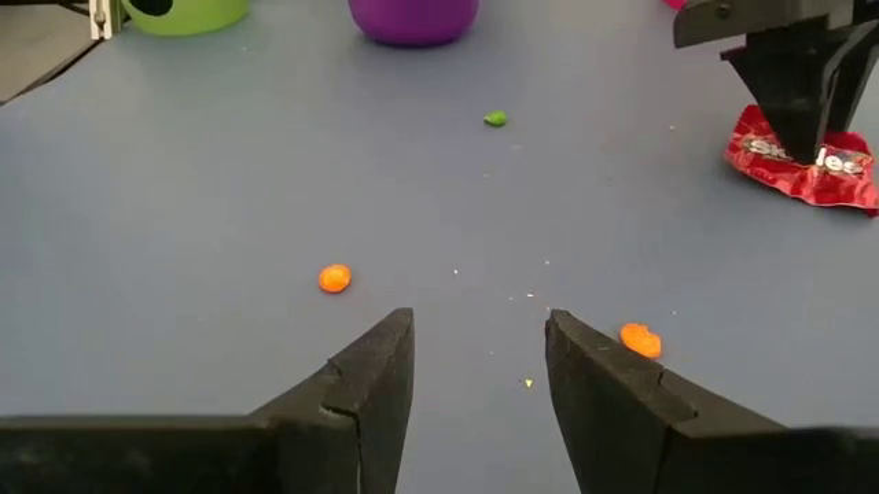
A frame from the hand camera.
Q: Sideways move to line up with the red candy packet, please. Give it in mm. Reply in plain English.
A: For the red candy packet: 200 mm right.
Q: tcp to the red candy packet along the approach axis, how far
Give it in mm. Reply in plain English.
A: 140 mm in the pointing direction.
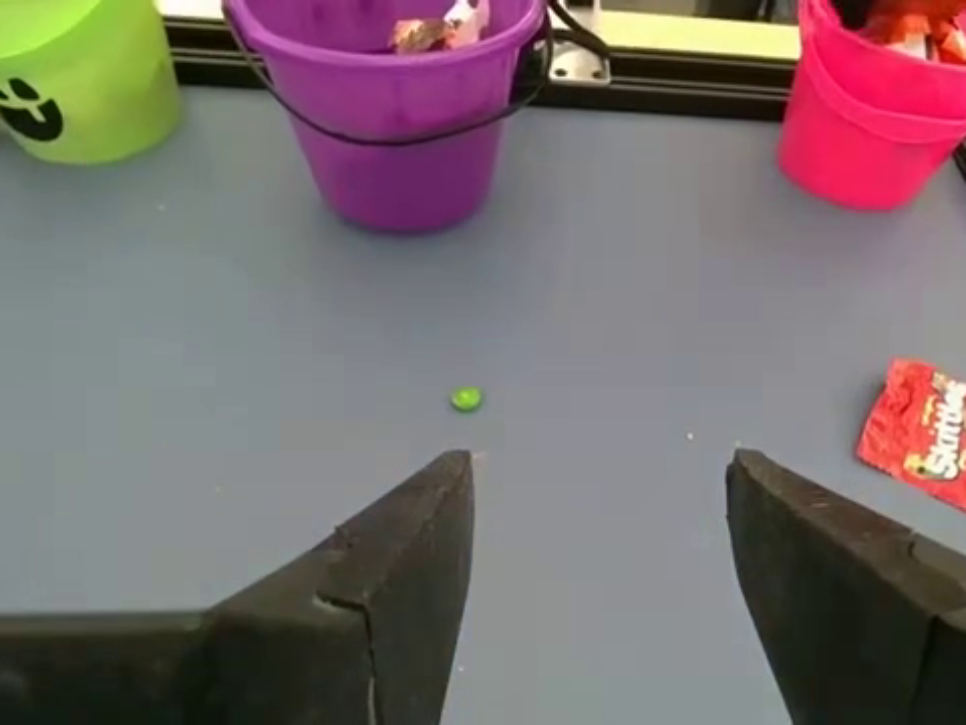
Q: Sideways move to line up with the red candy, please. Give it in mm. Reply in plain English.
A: For the red candy: 203 mm right.
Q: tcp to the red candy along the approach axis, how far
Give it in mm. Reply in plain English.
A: 214 mm in the pointing direction.
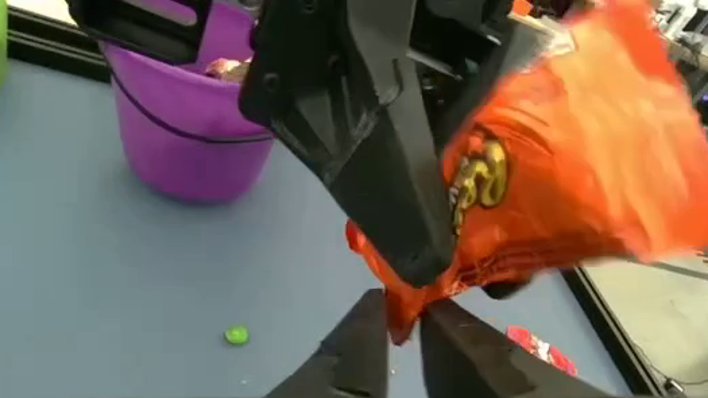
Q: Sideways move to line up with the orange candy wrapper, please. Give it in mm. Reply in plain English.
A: For the orange candy wrapper: 36 mm right.
